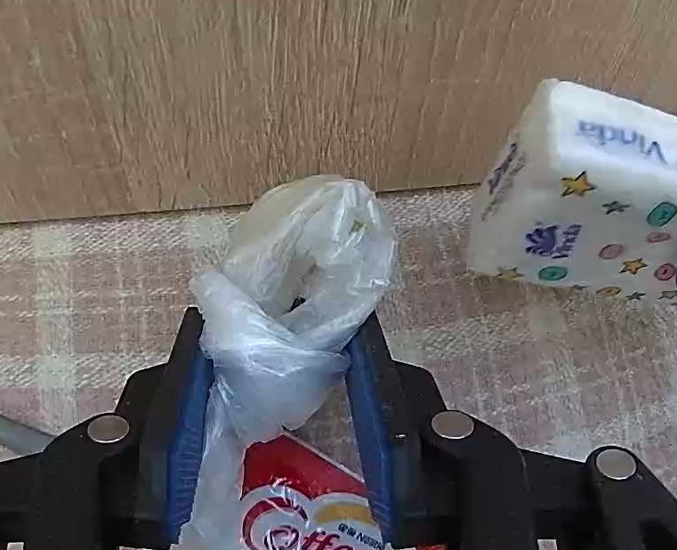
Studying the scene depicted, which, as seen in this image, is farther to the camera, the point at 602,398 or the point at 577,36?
the point at 602,398

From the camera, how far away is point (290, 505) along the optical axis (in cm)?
12.2

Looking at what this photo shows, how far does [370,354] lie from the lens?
0.095 m

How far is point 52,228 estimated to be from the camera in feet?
0.467

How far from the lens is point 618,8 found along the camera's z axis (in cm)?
11.3

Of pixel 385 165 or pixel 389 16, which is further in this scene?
pixel 385 165

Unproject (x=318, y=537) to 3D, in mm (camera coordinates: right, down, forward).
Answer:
(-3, 63, 120)

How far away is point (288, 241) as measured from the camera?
101 mm

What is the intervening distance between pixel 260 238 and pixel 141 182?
5.6 centimetres

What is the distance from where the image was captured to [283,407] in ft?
0.332

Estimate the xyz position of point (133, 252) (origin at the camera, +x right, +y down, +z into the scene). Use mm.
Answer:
(-56, -5, 143)

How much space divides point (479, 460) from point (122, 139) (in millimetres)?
108

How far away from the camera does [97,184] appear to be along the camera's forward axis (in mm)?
136

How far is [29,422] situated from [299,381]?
0.080 metres

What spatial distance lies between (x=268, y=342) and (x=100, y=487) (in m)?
0.038

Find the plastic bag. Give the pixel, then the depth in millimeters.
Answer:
(304, 278), 101 millimeters

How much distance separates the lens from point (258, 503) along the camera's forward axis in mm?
121

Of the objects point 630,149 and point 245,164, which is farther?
point 245,164
